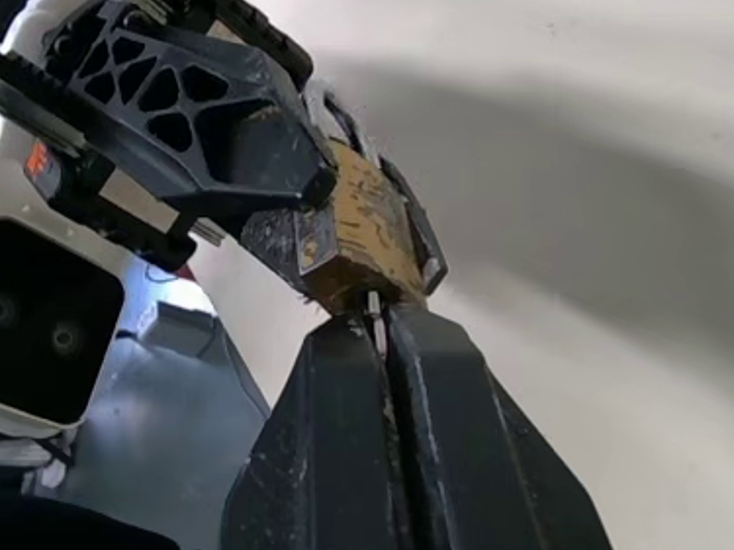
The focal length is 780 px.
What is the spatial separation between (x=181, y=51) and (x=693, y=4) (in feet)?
0.45

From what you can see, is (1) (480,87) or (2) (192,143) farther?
(1) (480,87)

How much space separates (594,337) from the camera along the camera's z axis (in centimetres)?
19.2

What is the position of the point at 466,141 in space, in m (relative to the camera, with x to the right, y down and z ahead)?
(0.031, -0.042, 0.247)

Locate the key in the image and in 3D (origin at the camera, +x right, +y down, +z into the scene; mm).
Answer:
[372,308], at (1, 4, 100)

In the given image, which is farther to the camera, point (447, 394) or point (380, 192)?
point (380, 192)

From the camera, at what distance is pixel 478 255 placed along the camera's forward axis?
0.752 feet

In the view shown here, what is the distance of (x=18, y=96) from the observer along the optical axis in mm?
133

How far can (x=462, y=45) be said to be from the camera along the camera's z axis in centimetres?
26.3

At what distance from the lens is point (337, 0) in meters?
0.35

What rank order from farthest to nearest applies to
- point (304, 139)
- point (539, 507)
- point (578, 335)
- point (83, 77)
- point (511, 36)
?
point (511, 36)
point (578, 335)
point (83, 77)
point (304, 139)
point (539, 507)

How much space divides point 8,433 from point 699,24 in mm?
188

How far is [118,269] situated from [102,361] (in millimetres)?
22

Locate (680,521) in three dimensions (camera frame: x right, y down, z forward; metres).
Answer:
(0.063, 0.050, 0.164)

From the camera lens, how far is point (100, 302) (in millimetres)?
175

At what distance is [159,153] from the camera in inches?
4.43

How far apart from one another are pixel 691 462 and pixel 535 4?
0.14 meters

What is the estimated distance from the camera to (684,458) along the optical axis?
0.548 feet
